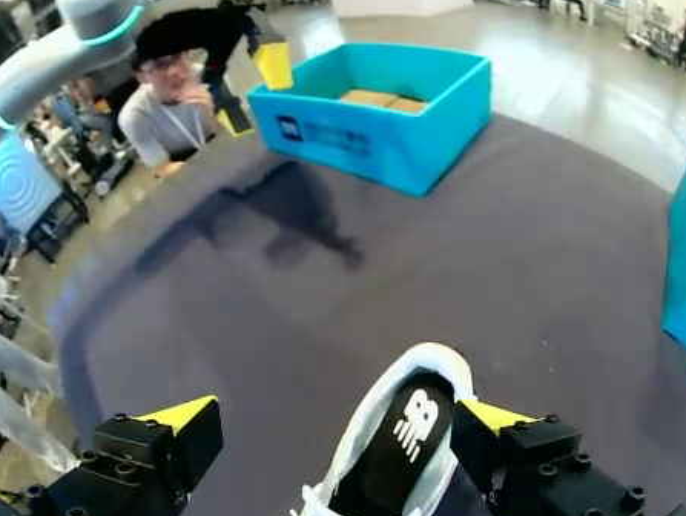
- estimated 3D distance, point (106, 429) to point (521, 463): 0.11 metres.
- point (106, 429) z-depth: 0.06 metres.
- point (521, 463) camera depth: 0.06 metres.
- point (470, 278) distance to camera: 0.37 metres.
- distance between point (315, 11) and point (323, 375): 7.36 metres.
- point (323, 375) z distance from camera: 0.34 metres.
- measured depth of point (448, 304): 0.36 metres.
